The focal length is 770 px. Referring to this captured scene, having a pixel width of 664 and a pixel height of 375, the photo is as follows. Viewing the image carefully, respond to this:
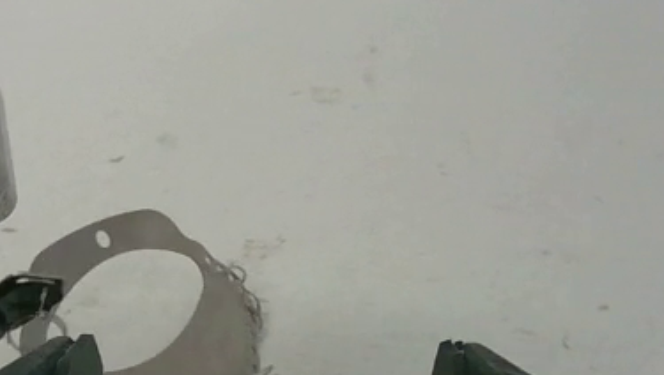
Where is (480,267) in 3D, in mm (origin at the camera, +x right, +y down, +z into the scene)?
(83, 46, 437)

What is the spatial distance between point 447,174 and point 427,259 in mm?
67

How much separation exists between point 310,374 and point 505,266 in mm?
125

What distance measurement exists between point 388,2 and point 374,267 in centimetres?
25.8

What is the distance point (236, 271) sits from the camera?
1.533ft

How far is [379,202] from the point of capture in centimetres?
48.4

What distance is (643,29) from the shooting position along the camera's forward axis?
54.6 centimetres

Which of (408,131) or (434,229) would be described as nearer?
(434,229)

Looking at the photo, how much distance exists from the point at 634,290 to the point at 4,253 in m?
0.40

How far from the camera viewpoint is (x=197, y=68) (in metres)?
0.62

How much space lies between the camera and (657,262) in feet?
1.38

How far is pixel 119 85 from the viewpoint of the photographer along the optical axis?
62.1 cm

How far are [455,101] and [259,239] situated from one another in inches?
6.47

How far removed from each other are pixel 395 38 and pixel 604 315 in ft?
0.90

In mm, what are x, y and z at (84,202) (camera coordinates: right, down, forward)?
(-176, 11, 536)

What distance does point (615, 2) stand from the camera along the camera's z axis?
569 mm

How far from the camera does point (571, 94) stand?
51.6 cm

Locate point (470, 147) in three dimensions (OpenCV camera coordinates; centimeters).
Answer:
(8.7, -2.4, 50.3)

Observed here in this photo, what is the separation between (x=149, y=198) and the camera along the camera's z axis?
20.75 inches

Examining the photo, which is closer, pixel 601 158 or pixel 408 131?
pixel 601 158
